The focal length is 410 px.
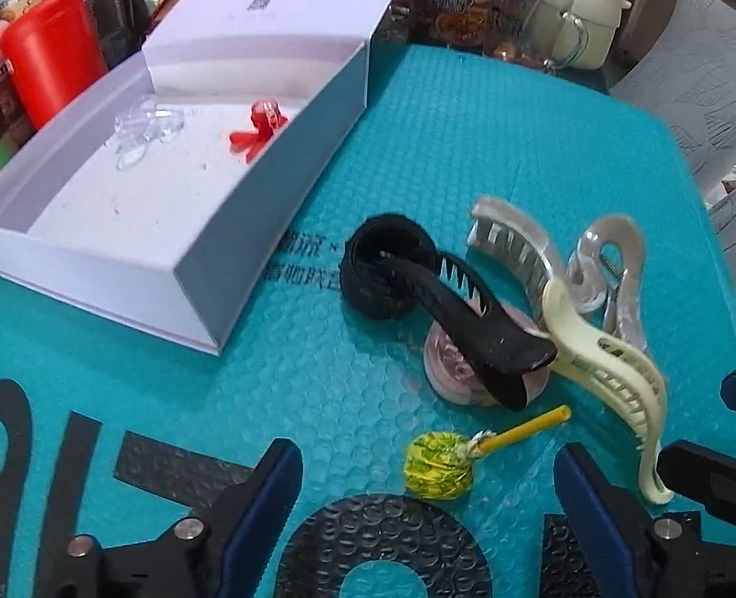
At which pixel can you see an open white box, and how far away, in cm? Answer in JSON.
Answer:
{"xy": [93, 231], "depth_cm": 22.6}

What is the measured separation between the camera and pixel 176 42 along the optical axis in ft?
0.920

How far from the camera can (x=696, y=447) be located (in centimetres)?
8.9

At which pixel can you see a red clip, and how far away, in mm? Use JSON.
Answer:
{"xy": [259, 128], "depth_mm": 252}

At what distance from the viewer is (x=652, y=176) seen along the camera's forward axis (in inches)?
9.91

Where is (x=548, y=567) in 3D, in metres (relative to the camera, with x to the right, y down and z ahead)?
(0.068, 0.105, 0.123)

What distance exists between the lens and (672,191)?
0.243 meters

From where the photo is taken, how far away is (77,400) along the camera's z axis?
16.4 cm

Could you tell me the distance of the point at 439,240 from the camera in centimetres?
21.7

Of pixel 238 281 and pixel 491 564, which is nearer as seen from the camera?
pixel 491 564

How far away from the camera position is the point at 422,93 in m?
0.303

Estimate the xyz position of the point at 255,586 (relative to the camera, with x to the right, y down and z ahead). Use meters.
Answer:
(-0.027, 0.061, 0.070)

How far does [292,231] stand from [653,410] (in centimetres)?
19.4

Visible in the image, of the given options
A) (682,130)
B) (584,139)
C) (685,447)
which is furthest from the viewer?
(682,130)

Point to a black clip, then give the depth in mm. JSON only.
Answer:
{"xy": [473, 318], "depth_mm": 142}

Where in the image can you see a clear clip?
(149, 121)

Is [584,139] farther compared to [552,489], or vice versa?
[584,139]

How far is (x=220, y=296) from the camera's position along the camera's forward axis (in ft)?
0.559

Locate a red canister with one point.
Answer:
[53,51]

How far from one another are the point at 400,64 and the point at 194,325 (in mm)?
292

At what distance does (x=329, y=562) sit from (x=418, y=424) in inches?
2.62

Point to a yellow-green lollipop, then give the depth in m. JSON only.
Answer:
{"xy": [436, 472], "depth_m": 0.127}
